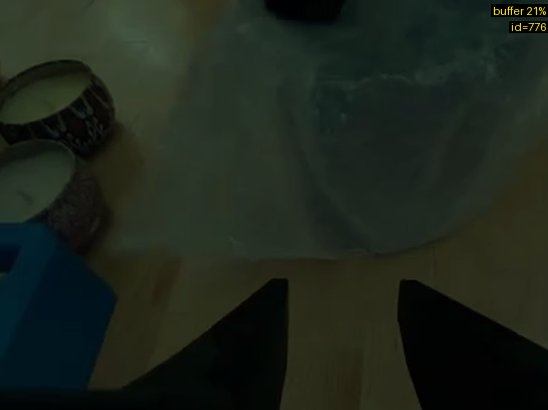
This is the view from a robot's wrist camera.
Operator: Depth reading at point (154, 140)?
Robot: 10.6 in
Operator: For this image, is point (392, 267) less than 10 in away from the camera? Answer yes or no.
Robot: yes
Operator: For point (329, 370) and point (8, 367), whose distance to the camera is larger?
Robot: point (329, 370)
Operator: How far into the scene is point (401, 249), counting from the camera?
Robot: 7.5 in
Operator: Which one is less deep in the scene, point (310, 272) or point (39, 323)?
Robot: point (39, 323)
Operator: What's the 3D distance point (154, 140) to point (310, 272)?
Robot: 5.3 in
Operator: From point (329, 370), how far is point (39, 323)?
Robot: 4.1 in
